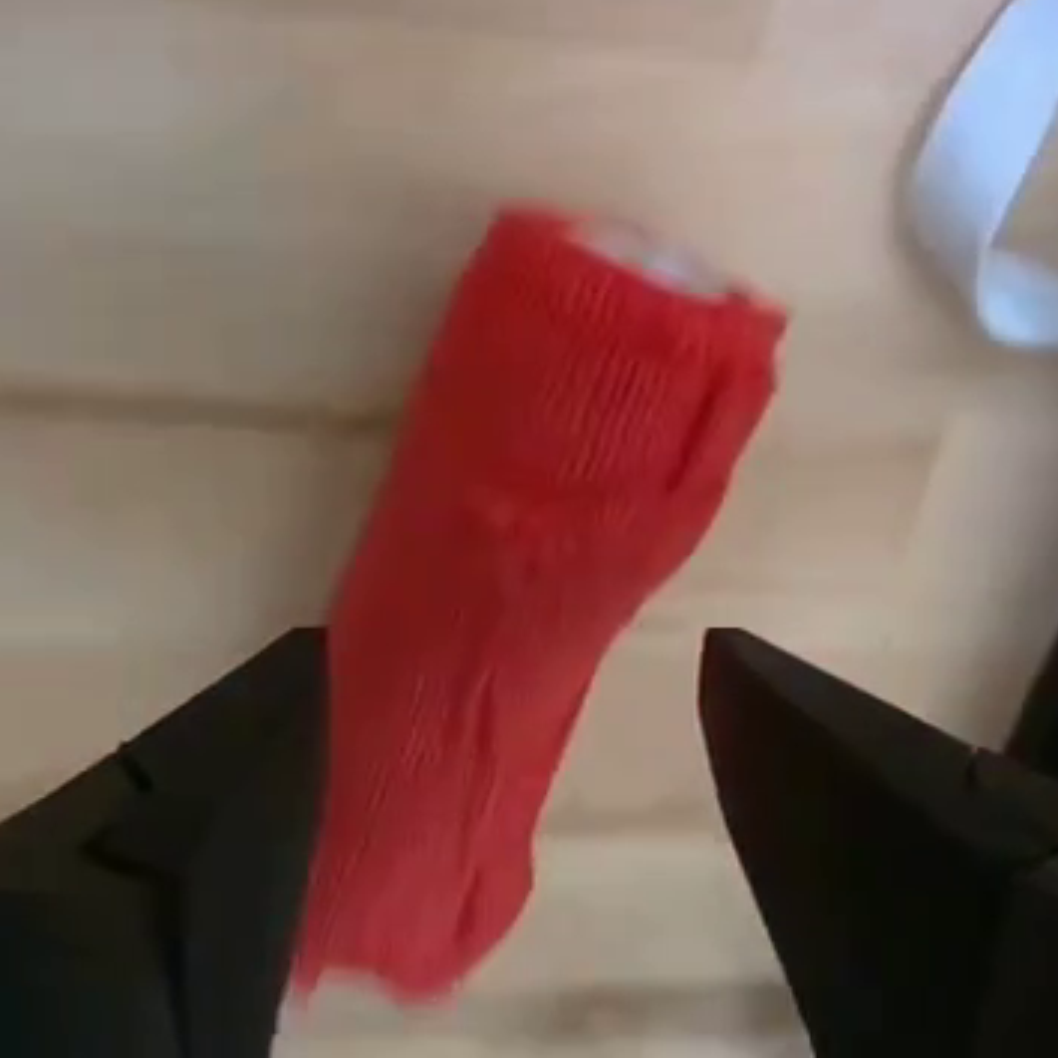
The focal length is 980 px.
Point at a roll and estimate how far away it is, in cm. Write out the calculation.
Position in the image: (542, 551)
Edge pixels: (351, 558), (597, 674)
Apparent size = √((597 - 351)² + (674 - 558)²) = 272 px
Physical size ≈ 3.9 cm
Depth = focal length · physical size / apparent size = 980 · 3.9 / 272 = 14.1 cm
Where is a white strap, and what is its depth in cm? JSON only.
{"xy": [1020, 162], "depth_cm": 14.1}
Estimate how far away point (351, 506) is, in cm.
15.3
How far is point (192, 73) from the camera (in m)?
0.121
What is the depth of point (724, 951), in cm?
22.1
